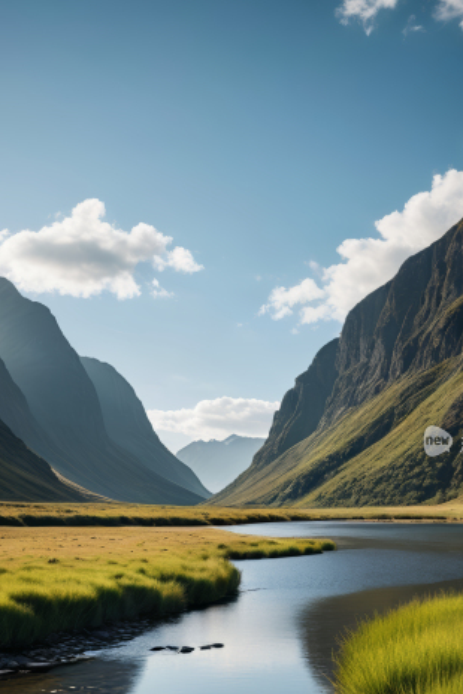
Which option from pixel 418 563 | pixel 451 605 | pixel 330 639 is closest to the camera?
pixel 451 605

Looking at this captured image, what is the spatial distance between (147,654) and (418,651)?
1187 centimetres

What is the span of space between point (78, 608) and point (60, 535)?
4611cm

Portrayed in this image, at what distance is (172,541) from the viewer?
62447mm

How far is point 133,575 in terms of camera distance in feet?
100.0

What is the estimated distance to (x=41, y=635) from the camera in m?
21.1

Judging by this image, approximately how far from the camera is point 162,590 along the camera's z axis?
1172 inches

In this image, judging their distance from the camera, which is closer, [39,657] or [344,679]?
[344,679]

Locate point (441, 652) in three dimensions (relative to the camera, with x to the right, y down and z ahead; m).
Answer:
(4.23, 6.24, 11.27)

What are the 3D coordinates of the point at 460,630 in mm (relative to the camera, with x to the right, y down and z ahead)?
(5538, 6945, 13570)

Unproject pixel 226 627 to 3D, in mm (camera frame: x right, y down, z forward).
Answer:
(-249, 12626, 25368)

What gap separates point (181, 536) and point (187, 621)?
155ft

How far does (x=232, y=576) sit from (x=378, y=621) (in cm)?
2344

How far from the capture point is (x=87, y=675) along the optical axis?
17.0m

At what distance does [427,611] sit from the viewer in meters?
17.7

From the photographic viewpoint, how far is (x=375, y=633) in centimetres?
1504

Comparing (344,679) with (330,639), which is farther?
(330,639)

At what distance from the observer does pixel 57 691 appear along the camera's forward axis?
1508 cm

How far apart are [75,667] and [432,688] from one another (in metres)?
12.4

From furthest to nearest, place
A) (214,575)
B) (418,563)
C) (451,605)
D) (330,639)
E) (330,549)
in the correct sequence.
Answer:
(330,549) > (418,563) > (214,575) > (330,639) > (451,605)

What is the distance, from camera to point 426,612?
17.4 meters

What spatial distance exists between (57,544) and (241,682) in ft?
128

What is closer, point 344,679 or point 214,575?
point 344,679
